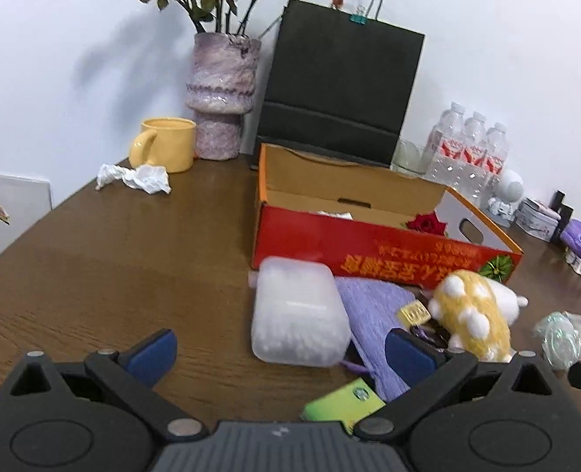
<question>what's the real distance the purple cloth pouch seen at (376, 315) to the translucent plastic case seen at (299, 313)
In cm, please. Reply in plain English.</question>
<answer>The purple cloth pouch seen at (376, 315) and the translucent plastic case seen at (299, 313) sit about 7.4cm from each other.</answer>
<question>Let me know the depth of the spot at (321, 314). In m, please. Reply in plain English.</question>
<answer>The estimated depth of the spot at (321, 314) from the camera is 0.211m.</answer>
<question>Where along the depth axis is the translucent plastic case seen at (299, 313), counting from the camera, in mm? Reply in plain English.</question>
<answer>The estimated depth of the translucent plastic case seen at (299, 313) from the camera is 209mm.</answer>
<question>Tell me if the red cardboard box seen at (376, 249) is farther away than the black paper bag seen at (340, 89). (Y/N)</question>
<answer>N</answer>
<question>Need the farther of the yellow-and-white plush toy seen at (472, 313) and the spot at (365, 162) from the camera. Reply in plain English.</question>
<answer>Between the yellow-and-white plush toy seen at (472, 313) and the spot at (365, 162), the one lying at greater depth is the spot at (365, 162).</answer>
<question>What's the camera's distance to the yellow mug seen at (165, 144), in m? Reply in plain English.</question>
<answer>From where the picture was taken, the yellow mug seen at (165, 144) is about 0.475m away.</answer>
